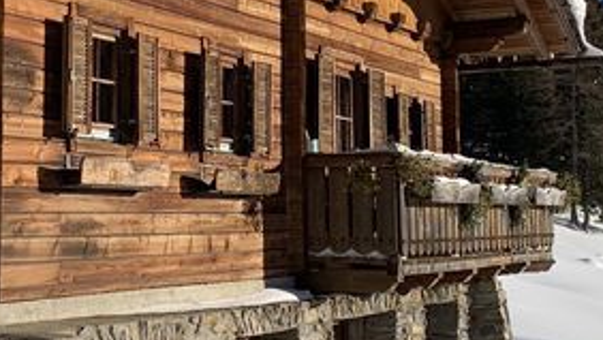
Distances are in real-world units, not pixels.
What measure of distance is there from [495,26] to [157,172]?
9698mm

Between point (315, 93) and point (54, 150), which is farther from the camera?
point (315, 93)

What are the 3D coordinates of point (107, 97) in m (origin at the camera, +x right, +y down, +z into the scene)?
(-1.71, -0.64, 10.68)

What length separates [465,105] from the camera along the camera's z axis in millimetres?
57493

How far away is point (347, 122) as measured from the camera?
15616 mm

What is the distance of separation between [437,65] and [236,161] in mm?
7216

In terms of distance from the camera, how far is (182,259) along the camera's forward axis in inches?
454

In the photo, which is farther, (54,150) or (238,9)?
(238,9)

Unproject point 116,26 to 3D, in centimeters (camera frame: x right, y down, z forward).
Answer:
(-162, -125, 1059)

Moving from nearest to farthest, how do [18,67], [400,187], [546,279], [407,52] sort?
[18,67], [400,187], [407,52], [546,279]

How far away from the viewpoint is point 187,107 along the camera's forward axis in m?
11.8

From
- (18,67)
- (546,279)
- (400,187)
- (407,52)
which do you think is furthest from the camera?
(546,279)

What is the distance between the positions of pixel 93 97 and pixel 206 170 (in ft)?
6.41

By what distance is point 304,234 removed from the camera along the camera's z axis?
13.8 metres

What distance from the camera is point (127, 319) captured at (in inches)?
382

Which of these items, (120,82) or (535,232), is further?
(535,232)

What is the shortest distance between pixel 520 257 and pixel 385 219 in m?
4.86

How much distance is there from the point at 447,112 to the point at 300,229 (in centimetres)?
624

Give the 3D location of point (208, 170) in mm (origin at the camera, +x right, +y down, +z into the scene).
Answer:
(-908, 0, 11914)

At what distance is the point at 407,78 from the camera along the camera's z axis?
57.9ft

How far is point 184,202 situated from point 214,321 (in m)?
1.27

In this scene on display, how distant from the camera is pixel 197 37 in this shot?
11940 millimetres
